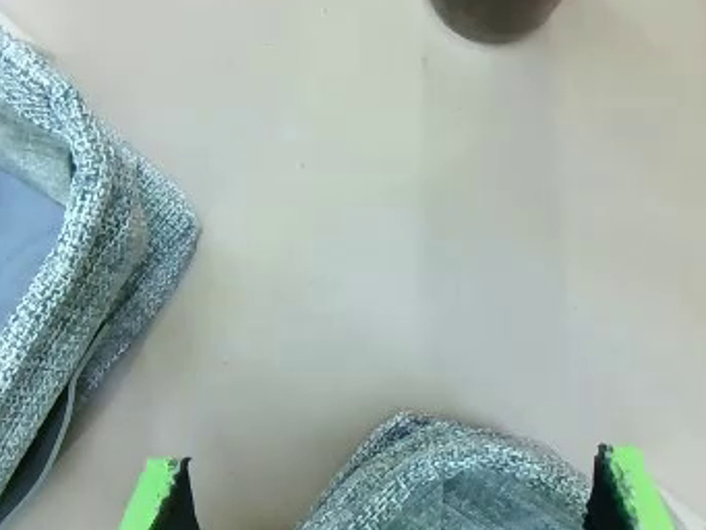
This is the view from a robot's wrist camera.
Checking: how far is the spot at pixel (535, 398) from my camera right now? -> About 27.4 centimeters from the camera.
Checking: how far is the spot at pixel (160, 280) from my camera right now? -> About 25.8 centimeters from the camera.
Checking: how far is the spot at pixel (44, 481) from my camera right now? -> About 24.8 centimeters from the camera.
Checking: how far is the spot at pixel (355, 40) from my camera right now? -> About 28.5 centimeters from the camera.
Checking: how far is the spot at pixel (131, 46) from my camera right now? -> About 27.3 centimeters from the camera.
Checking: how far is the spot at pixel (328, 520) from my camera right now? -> About 17.9 centimeters from the camera.
